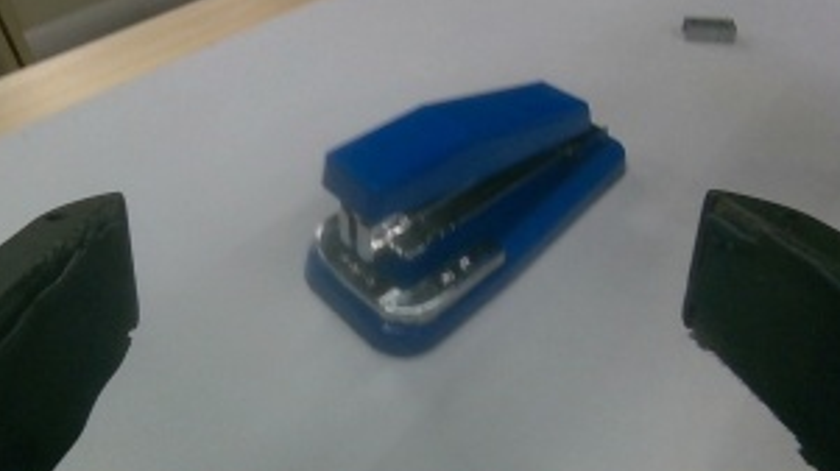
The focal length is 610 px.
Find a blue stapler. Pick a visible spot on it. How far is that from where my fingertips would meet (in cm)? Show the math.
Where the fingertips would meet: pixel (398, 219), depth ≈ 11.4 cm
Blue stapler: pixel (461, 182), depth ≈ 18.7 cm
Ahead = object depth - fingertip depth = 18.7 - 11.4 = 7.3 cm
Right of the fingertips ≈ 2.6 cm
Down from the fingertips ≈ -0.6 cm
Distance = sqrt(ahead^2 + right^2 + down^2) = sqrt(7.3^2 + 2.6^2 + (-0.6)^2) = 7.8 cm
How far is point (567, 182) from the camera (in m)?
0.229
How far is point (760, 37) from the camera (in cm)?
31.9
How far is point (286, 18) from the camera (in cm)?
36.3
